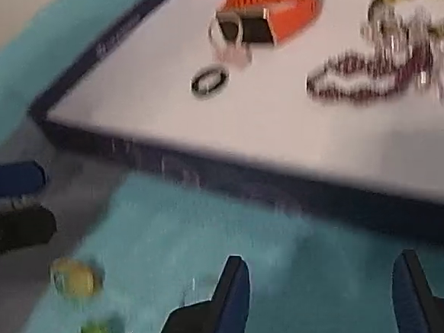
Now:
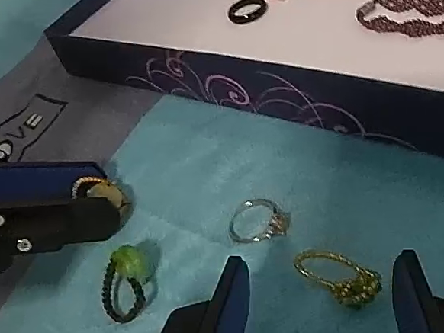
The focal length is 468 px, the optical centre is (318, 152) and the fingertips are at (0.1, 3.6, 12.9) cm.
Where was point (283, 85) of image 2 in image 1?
[228, 170]
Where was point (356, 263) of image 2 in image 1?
out of view
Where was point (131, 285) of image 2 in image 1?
out of view
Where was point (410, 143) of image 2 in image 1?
[342, 222]
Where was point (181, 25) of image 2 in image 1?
[148, 100]
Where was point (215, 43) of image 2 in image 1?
[174, 122]
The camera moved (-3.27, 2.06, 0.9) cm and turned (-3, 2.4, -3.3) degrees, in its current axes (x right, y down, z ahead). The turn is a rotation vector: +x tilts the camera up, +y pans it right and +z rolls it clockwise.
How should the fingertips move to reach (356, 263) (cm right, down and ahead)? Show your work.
Same point in image 1: out of view, so can't triangulate
Estimated depth ≈ 14.0 cm
Right of the camera = (x - centre x) · depth / focal length = (356 - 318) · 14.0 / 468 = 1.1 cm
Down from the camera = (y - centre y) · depth / focal length = (263 - 152) · 14.0 / 468 = 3.3 cm
Offset = (right, down, depth) - fingertips = (1.1, 3.3, 14.0) - (0.1, 3.6, 12.9) = (1.0, -0.3, 1.1) cm
Is that point where the fingertips would close? maybe
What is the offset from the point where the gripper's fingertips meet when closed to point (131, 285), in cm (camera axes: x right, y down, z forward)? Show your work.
Same point in image 1: out of view, so can't triangulate
Estimated depth ≈ 14.2 cm
Right of the camera ≈ -6.2 cm
Down from the camera ≈ 4.4 cm
Offset = (right, down, depth) - fingertips = (-6.2, 4.4, 14.2) - (0.1, 3.6, 12.9) = (-6.3, 0.8, 1.3) cm
Is that point where the fingertips would close? no
